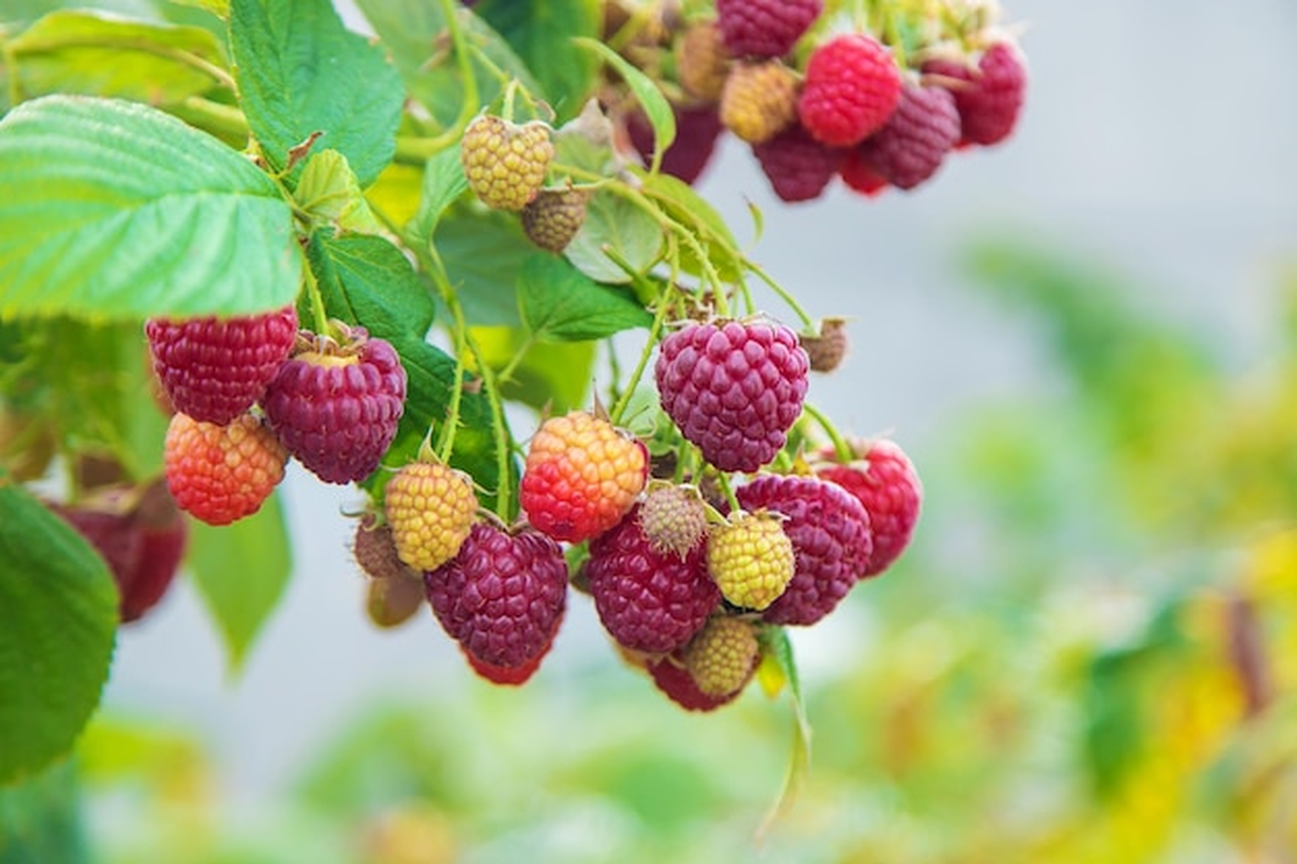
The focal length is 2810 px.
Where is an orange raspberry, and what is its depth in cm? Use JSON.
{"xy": [222, 467], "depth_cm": 38.4}
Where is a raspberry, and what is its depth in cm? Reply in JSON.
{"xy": [338, 405], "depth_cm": 36.8}
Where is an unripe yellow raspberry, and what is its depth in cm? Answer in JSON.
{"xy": [429, 512], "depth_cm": 38.8}
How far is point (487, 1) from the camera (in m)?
0.509
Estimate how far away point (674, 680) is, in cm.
42.6
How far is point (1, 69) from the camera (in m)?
0.463
